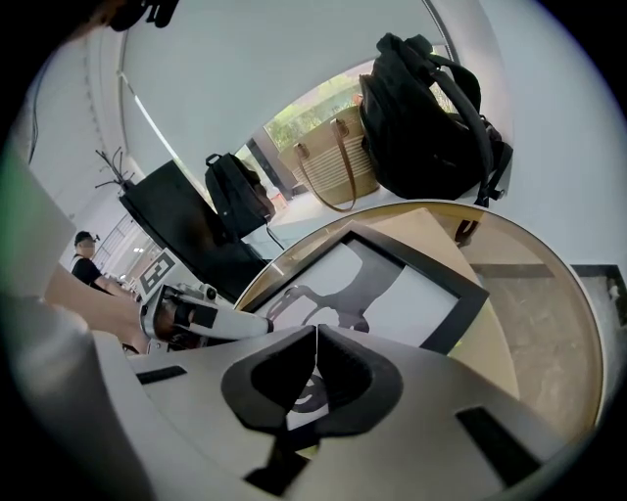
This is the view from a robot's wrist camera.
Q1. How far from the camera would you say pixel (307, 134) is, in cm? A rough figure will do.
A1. 40 cm

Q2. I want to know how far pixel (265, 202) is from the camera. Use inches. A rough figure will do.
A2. 30 in

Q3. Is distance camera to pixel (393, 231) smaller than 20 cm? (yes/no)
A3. yes

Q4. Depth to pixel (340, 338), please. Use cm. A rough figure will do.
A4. 8 cm

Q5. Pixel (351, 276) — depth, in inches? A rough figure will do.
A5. 5 in

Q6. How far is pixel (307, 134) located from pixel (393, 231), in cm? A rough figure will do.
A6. 45 cm

